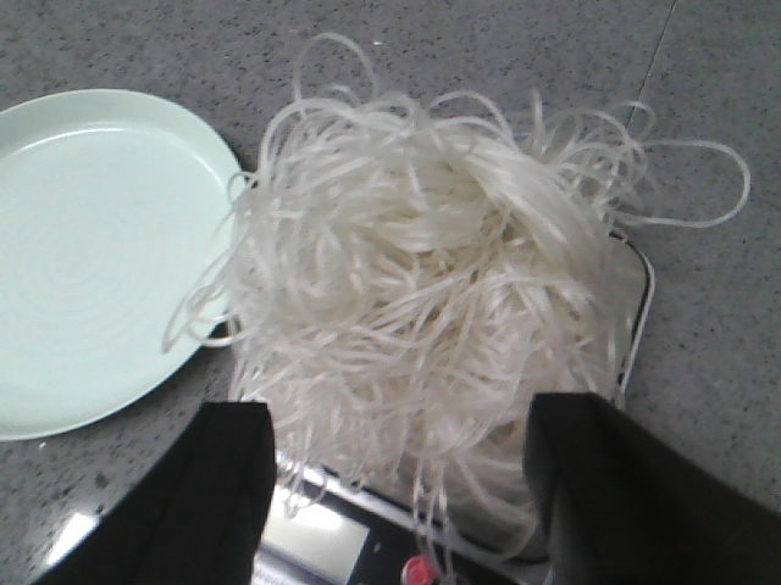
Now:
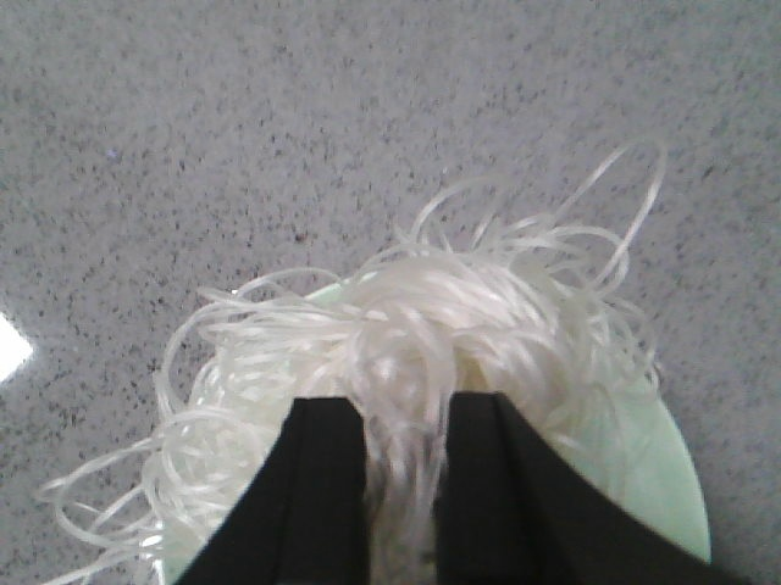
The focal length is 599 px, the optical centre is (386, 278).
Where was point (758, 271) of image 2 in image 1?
[314, 62]
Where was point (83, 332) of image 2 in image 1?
out of view
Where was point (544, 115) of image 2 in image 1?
out of view
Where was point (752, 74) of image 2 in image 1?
out of view
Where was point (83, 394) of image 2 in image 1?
out of view
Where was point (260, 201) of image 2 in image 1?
out of view
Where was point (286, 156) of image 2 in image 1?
out of view
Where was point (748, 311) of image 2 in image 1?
[306, 89]
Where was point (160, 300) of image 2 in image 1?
out of view
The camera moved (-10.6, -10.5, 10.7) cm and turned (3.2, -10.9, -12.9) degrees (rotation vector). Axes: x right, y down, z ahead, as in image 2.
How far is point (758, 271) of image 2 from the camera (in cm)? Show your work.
Same point in image 1: (314, 62)
Lens distortion: small
With the camera's turn undone = (314, 62) rotated by (-3.2, 10.9, 12.9) degrees = (473, 101)
Parallax in x = 473 − 758 = -285 px
Pixels from centre = 473 − 386 = 87 px
Depth = (focal length × move right − pixels from centre × move ahead) ÷ parallax = (599 × (-10.6) − 87 × 10.7) ÷ (-285) = (-6349.4 − 930.9) ÷ (-285) = -7280.3 ÷ (-285) = 25.5 cm
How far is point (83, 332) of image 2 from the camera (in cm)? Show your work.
Same point in image 1: out of view, so can't triangulate
Depth ≈ 27.5 cm
